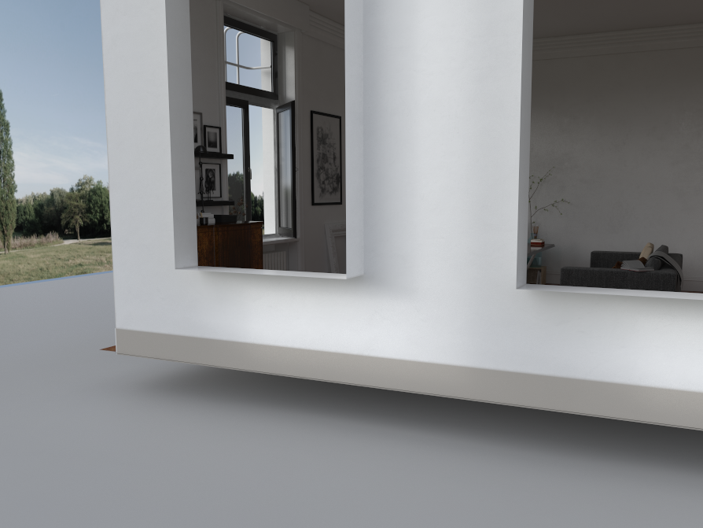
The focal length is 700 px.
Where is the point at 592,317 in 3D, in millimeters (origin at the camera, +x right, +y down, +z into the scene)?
(1647, 365, 4715)

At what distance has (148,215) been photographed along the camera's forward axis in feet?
21.0

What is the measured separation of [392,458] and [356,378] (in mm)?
782

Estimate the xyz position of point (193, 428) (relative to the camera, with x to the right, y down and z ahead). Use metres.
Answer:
(-1.30, 1.35, 5.74)

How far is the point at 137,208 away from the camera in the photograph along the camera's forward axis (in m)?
6.47

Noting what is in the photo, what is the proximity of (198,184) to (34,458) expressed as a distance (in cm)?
350

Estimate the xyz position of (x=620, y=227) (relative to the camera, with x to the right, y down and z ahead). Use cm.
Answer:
(428, -59, 1103)

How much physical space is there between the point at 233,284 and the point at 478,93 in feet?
8.57

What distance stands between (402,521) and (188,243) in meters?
3.14

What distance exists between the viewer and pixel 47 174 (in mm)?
9977

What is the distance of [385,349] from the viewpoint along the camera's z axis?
5.45 m

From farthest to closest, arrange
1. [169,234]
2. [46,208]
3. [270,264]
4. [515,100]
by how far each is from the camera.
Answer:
[46,208]
[270,264]
[169,234]
[515,100]

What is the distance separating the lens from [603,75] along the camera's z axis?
10.9 m

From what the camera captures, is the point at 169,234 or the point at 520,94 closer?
the point at 520,94

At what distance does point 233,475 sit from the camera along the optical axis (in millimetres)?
4774

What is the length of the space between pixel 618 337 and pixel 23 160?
8.21 meters

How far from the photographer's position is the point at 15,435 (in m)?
5.62

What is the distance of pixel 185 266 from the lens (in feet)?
19.9

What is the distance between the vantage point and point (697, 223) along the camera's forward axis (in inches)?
414

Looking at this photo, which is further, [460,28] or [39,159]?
[39,159]

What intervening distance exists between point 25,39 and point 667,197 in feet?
31.3

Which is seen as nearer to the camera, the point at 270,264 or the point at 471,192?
the point at 471,192

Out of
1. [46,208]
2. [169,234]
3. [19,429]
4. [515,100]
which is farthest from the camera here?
[46,208]
